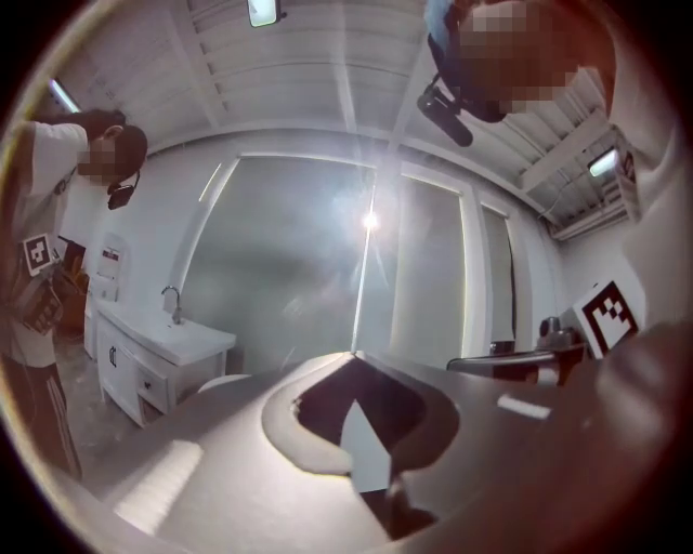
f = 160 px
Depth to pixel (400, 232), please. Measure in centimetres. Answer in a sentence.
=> Along the camera's viewing axis, pixel (400, 232) is 135.5cm out.
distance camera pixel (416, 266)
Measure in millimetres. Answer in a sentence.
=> Along the camera's viewing axis, pixel (416, 266) is 1304mm out.
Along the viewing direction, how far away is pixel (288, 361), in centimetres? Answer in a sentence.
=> The range from the camera to pixel (288, 361) is 103.2cm.
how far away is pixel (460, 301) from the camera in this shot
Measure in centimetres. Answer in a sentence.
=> Pixel (460, 301) appears at a camera distance of 128.8cm.
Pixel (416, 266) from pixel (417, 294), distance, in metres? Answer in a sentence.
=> The distance from pixel (416, 266) to pixel (417, 294) is 0.236m.
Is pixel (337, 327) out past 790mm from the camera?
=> Yep
